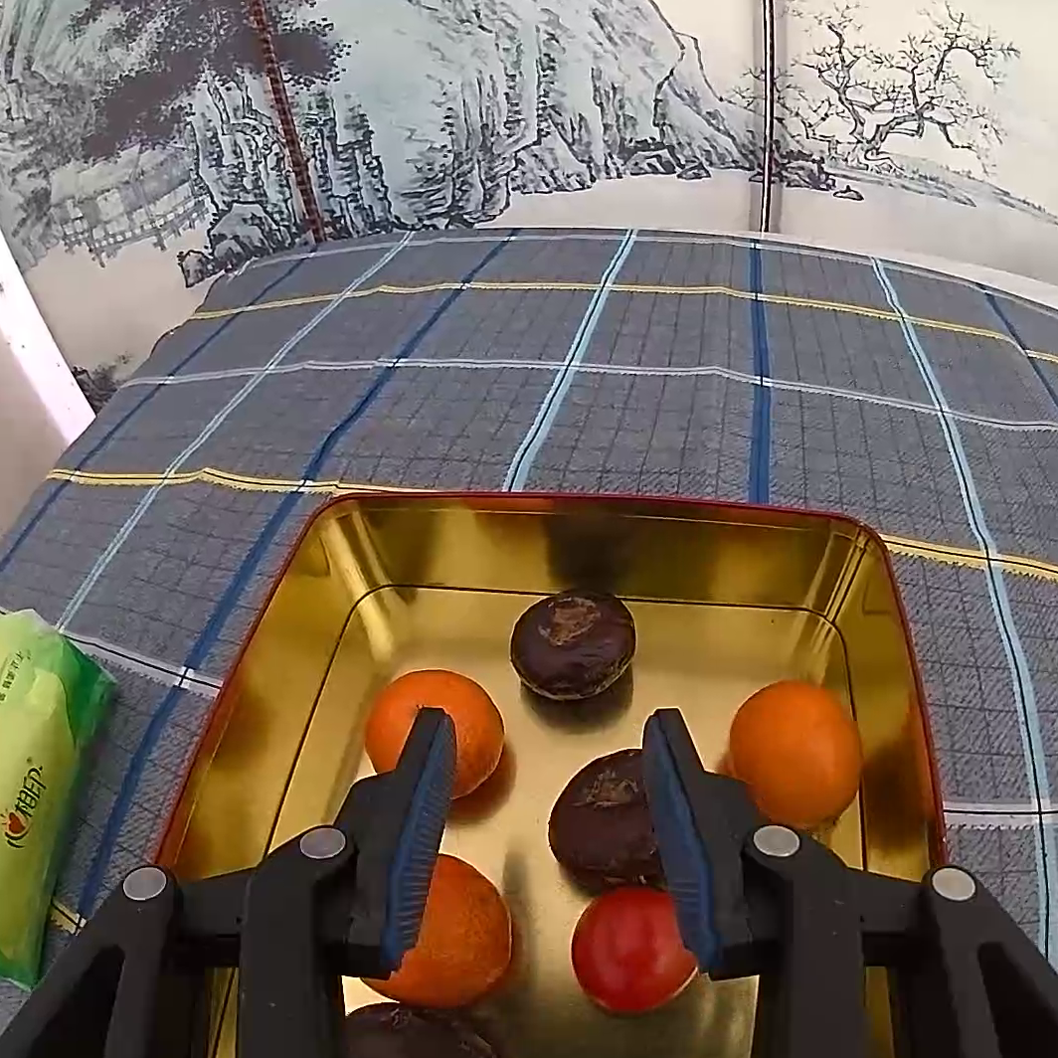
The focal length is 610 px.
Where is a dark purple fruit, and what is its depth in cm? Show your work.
Position in the image: (574, 640)
Opposite edges: (510, 645), (635, 645)
Size in the image = 635 - 510 = 125 px
True size ≈ 3.7 cm
Distance from the camera = focal length · true size / size in the image = 610 · 3.7 / 125 = 18.1 cm
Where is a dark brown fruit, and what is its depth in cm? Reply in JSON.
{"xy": [602, 829], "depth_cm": 13.4}
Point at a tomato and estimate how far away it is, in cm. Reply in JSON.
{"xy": [629, 960], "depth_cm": 11.4}
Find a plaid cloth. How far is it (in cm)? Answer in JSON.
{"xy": [833, 362], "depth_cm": 30.7}
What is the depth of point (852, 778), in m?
0.137
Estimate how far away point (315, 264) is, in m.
0.498
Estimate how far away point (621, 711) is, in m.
0.187
